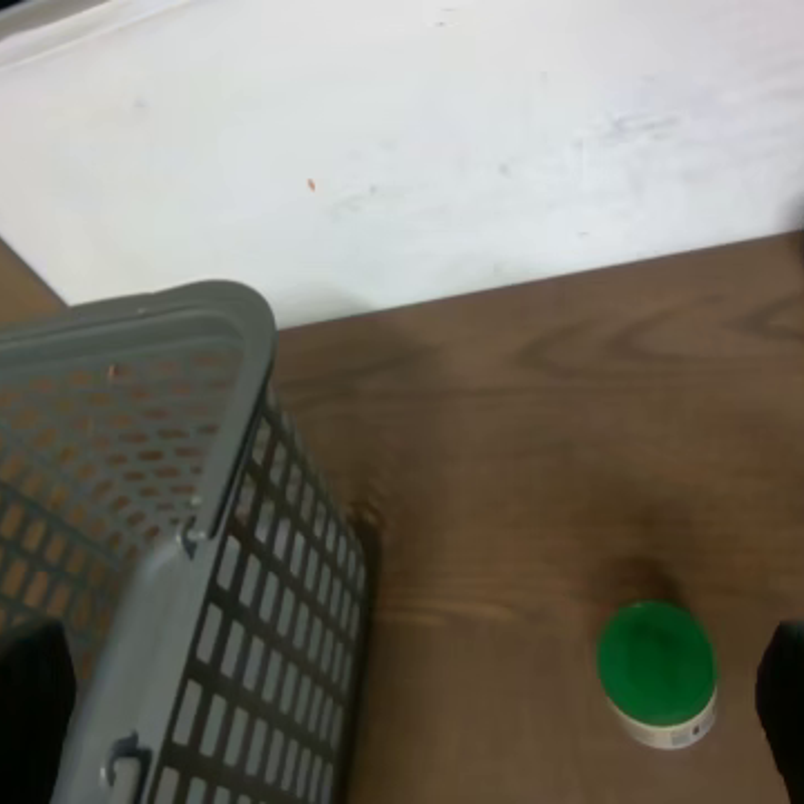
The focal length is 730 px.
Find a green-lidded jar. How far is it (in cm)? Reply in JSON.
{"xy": [655, 648], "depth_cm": 41.6}
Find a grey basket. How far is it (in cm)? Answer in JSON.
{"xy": [79, 483], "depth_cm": 57.8}
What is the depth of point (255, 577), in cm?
38.2
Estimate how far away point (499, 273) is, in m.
0.736
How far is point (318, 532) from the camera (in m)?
0.469
